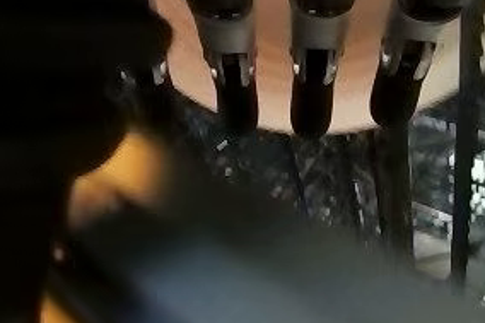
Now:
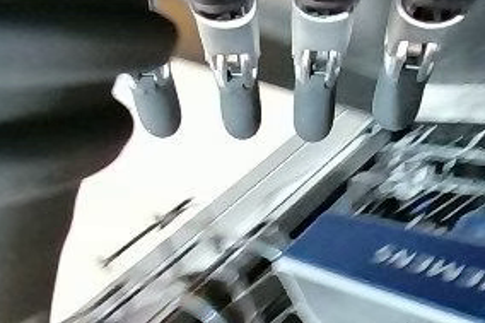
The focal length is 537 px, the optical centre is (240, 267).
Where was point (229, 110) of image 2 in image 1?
moved
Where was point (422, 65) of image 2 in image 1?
on the gripper
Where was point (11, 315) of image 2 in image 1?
on the gripper
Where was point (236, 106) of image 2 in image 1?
moved
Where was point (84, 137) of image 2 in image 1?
on the gripper
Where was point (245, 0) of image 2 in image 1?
on the gripper
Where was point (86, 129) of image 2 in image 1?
on the gripper
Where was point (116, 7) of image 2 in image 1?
on the gripper
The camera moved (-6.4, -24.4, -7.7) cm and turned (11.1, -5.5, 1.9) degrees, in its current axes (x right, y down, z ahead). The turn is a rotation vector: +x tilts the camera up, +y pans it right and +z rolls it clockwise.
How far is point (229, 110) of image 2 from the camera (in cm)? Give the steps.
Match in image 1: it moved, so can't triangulate
Depth ≈ 18.1 cm
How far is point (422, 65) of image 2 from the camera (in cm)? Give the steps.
Match in image 1: it moves with the camera, so can't triangulate
Depth ≈ 15.6 cm
